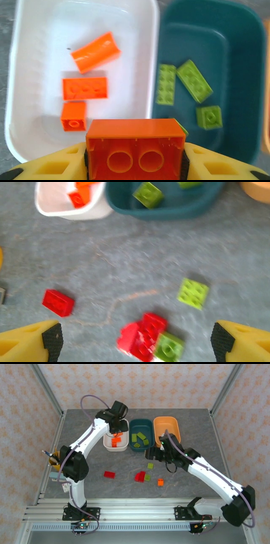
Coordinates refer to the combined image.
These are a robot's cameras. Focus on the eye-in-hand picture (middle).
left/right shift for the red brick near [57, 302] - 15.0 centimetres to the left
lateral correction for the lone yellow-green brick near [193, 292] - right
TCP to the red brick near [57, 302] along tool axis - 20.7 centimetres
